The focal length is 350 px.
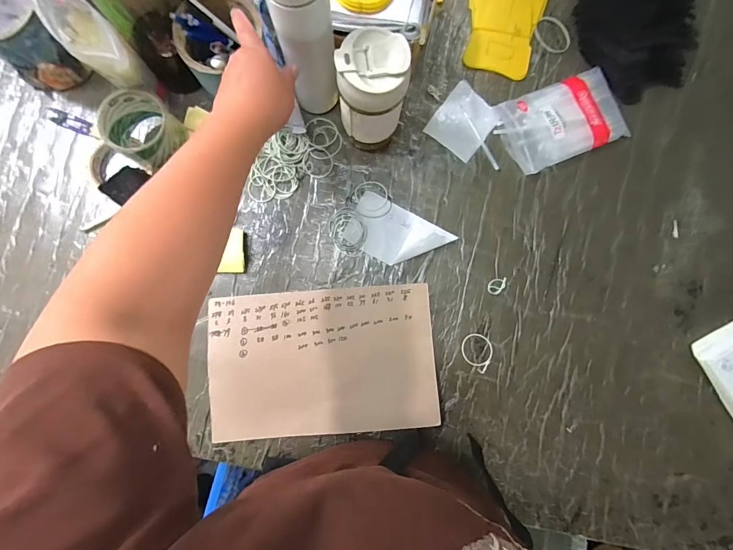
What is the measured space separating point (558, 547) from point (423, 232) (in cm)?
60.5

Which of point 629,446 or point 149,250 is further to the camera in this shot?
point 629,446

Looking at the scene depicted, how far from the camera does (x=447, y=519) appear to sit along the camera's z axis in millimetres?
224

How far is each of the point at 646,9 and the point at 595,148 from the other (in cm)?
17.8

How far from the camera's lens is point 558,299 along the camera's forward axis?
0.512 meters

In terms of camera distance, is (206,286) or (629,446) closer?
(206,286)

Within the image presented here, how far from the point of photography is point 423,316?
0.504 meters

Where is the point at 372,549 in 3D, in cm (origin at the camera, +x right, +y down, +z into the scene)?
(0.3, 14.8, 18.6)

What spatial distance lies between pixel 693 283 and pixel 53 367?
2.404ft

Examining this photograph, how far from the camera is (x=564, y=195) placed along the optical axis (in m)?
0.520

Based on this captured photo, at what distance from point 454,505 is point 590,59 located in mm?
626

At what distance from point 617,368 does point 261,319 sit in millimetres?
520

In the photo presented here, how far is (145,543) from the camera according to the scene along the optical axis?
0.481ft

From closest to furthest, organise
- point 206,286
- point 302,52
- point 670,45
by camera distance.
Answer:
point 206,286, point 302,52, point 670,45

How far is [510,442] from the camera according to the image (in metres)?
0.496

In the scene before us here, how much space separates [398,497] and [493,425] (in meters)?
0.324

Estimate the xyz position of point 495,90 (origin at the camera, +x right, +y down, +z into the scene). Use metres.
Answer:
(0.197, -0.282, 0.528)

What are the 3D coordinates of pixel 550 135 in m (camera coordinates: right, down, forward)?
(0.267, -0.202, 0.501)

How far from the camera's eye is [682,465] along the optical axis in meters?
0.493

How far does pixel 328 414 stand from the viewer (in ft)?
1.601

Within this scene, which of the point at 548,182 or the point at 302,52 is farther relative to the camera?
the point at 548,182

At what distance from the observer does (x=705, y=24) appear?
529mm

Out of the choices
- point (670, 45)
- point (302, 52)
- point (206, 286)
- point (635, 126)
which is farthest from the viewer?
point (635, 126)
